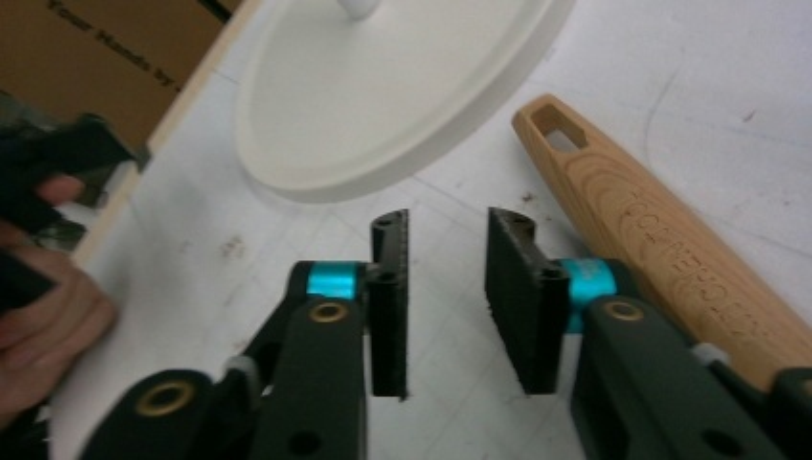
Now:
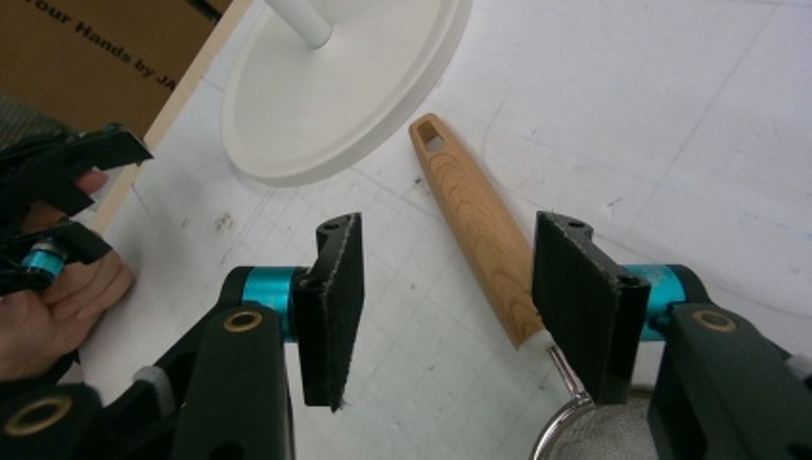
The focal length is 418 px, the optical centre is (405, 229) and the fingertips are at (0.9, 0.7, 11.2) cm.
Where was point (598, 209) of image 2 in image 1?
out of view
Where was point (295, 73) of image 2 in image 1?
[333, 52]
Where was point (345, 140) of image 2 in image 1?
[407, 138]
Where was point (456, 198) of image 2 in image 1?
[633, 226]
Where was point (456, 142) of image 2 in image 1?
[604, 137]
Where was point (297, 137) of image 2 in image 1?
[334, 136]
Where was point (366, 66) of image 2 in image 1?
[435, 36]
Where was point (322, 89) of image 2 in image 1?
[370, 70]
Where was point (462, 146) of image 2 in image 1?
[612, 144]
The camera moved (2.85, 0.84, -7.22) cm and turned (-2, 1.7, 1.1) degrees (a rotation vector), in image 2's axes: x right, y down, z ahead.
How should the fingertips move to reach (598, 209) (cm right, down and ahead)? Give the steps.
Same point in image 1: out of view, so can't triangulate
Depth by eye ~ 15.3 cm
Right of the camera = (x - centre x) * depth / focal length = (598 - 405) * 15.3 / 418 = 7.1 cm
Down from the camera = (y - centre y) * depth / focal length = (209 - 229) * 15.3 / 418 = -0.7 cm
Offset = (right, down, depth) - fingertips = (7.1, -0.7, 15.3) - (0.9, 0.7, 11.2) = (6.2, -1.4, 4.1) cm
Between the fingers? no
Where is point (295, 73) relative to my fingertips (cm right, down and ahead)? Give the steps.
Same point in image 1: (333, 52)
Lens distortion: small
With the camera's turn undone = (333, 52) rotated by (2, -1.7, -1.1) degrees = (315, 35)
Shift in y = 35 - 73 = -38 px
Pixels from centre = 35 - 229 = -194 px
Depth = (focal length * move down - pixels from centre * move ahead) / shift = (418 * 0.84 - (-194) * (-7.22)) / (-38) = (351.12 - 1400.68) / (-38) = -1049.56 / (-38) = 27.6 cm
Right of the camera = (x - centre x) * depth / focal length = (295 - 405) * 27.6 / 418 = -7.3 cm
Down from the camera = (y - centre y) * depth / focal length = (73 - 229) * 27.6 / 418 = -10.3 cm
Offset = (right, down, depth) - fingertips = (-7.3, -10.3, 27.6) - (0.9, 0.7, 11.2) = (-8.2, -11.0, 16.4) cm
Between the fingers? no
